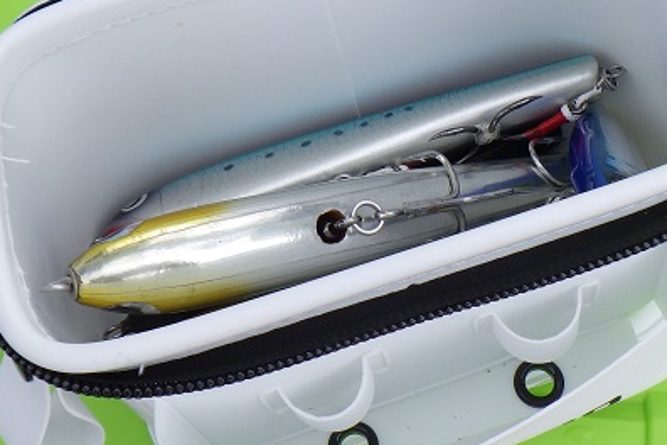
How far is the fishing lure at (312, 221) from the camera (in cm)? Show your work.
Edge pixels: (58, 285), (570, 183)
Real span ≈ 17.9 cm
Span in the image = sqrt((570 - 58)^2 + (285 - 183)^2) = 522 px
Focal length ≈ 1090 px
Distance = focal length * real span / span in the image = 1090 * 17.9 / 522 = 37.4 cm
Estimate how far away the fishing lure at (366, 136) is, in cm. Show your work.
Edge pixels: (116, 218), (615, 80)
Real span ≈ 19.5 cm
Span in the image = sqrt((615 - 116)^2 + (218 - 80)^2) = 518 px
Distance = focal length * real span / span in the image = 1090 * 19.5 / 518 = 41.0 cm
